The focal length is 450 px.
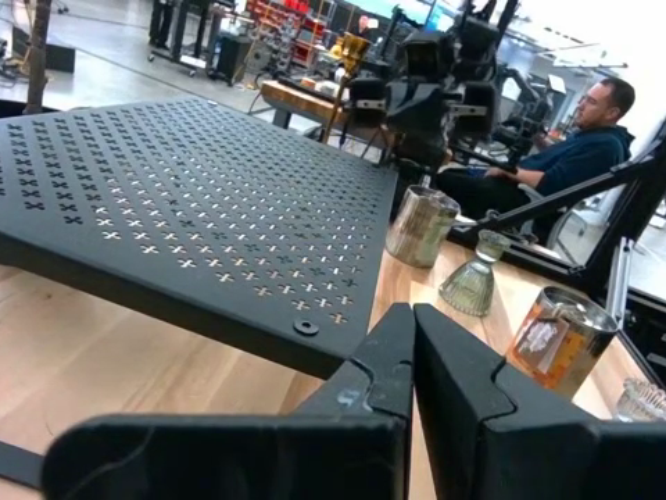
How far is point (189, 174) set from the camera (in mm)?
263

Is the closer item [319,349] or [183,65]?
[319,349]

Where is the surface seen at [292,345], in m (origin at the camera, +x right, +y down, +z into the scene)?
(-0.015, 0.035, 0.168)

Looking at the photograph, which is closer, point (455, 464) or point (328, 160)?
point (455, 464)

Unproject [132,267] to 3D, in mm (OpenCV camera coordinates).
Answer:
(-74, 6, 173)

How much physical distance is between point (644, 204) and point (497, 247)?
33.4 centimetres

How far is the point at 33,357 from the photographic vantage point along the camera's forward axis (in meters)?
0.314

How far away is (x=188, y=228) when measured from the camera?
0.687 feet

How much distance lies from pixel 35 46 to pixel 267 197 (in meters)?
0.220

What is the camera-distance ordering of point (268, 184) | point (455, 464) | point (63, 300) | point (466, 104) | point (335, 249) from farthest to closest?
point (466, 104) > point (63, 300) > point (268, 184) > point (335, 249) > point (455, 464)

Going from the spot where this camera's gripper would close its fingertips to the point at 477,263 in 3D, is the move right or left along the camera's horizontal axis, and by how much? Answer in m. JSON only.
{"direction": "right", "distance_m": 0.173}

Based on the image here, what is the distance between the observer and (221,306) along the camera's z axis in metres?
0.170

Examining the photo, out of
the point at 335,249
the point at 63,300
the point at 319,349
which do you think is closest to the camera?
the point at 319,349

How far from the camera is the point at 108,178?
0.230 metres

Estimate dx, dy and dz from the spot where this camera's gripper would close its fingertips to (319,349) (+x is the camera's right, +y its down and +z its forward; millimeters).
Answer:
(-24, 16, 58)

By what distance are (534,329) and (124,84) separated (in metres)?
3.770

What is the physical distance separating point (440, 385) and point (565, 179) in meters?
2.016

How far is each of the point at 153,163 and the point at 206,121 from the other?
0.115 metres

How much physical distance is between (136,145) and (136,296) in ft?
0.467

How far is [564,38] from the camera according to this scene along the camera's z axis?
10.360 ft

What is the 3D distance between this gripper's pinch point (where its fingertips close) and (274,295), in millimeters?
88

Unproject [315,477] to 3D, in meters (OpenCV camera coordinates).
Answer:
(-0.001, 0.018, 0.036)

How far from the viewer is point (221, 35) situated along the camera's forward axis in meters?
4.260

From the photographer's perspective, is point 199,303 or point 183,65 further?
point 183,65

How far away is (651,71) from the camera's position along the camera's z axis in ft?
9.986

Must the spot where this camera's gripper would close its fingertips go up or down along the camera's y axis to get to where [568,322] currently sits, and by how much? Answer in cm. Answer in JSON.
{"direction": "down", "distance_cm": 4.4}

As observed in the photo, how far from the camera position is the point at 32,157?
22.4 centimetres
